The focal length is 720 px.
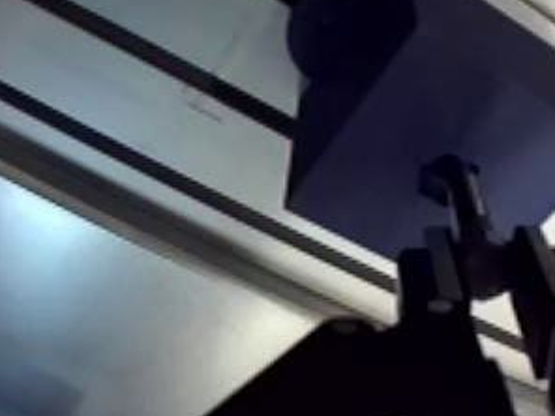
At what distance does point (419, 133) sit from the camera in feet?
0.678

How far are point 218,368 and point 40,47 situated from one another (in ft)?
0.615

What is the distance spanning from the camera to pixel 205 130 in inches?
11.67

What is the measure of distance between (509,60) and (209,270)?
0.176m

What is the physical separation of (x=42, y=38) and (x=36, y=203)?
76 millimetres

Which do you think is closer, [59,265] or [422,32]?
[422,32]

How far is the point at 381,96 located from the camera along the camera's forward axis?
200mm

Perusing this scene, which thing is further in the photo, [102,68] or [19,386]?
[19,386]

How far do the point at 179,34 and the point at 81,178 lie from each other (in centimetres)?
8.8

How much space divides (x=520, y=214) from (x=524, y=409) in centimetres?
20.5

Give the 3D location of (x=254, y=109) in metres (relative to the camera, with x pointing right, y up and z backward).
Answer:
(-0.010, 0.040, -0.294)

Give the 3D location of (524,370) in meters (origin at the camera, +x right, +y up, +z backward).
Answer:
(0.133, -0.090, -0.371)

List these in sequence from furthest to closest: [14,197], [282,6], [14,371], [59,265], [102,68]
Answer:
1. [14,371]
2. [59,265]
3. [14,197]
4. [102,68]
5. [282,6]

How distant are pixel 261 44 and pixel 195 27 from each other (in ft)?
0.086

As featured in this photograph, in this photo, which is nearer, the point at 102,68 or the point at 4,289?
the point at 102,68

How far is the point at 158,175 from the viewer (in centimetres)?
31.7

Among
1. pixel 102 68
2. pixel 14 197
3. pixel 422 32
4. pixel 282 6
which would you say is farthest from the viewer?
pixel 14 197

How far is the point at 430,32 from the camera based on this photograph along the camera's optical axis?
18.9 centimetres

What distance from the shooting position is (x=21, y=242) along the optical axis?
1.079ft

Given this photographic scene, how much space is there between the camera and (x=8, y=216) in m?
0.320

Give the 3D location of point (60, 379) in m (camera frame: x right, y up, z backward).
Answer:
(-0.125, -0.098, -0.392)

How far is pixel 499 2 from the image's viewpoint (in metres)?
0.249

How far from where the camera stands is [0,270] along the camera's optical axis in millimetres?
342
